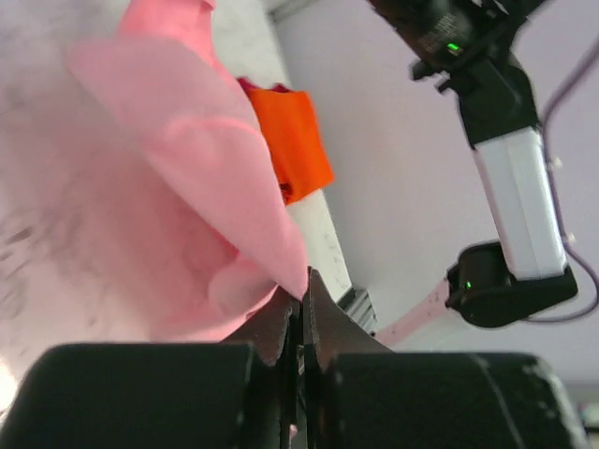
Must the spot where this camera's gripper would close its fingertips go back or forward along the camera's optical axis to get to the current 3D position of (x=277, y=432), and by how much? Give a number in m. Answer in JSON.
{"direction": "back", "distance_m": 0.087}

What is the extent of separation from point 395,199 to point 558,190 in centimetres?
32.7

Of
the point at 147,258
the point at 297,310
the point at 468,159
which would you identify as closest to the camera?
the point at 297,310

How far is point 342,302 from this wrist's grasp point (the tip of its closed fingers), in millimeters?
727

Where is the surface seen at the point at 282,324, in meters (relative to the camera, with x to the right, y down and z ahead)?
(-0.005, 0.023, 0.085)

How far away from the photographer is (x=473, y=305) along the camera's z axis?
0.439m

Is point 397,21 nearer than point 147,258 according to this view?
Yes

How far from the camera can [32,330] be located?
1.062 feet

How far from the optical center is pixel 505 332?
842 millimetres

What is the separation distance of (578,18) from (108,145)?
795 millimetres

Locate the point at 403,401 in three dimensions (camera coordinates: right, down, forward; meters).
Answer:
(0.008, 0.015, 0.030)

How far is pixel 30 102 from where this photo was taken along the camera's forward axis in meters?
0.364

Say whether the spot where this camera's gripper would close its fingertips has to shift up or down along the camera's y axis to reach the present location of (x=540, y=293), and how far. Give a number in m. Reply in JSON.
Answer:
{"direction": "down", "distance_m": 0.055}

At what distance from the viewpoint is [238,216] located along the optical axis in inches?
6.51

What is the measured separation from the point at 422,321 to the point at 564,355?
51.8cm

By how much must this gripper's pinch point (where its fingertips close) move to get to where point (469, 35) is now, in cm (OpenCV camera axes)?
(13.2, -16.9, 13.7)

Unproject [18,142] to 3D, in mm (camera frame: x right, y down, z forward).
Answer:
(-274, -80, 347)

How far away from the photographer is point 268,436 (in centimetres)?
5.5

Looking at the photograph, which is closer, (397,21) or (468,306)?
(397,21)

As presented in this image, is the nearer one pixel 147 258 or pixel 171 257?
pixel 147 258

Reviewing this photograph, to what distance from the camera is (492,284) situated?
1.383ft

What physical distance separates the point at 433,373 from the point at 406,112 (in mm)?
858

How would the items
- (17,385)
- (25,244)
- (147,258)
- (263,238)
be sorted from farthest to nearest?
(147,258)
(25,244)
(17,385)
(263,238)

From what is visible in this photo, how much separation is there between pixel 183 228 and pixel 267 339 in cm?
44.5

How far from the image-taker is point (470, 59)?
11.52 inches

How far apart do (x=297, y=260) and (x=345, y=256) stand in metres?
0.834

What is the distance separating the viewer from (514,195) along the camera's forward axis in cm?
35.6
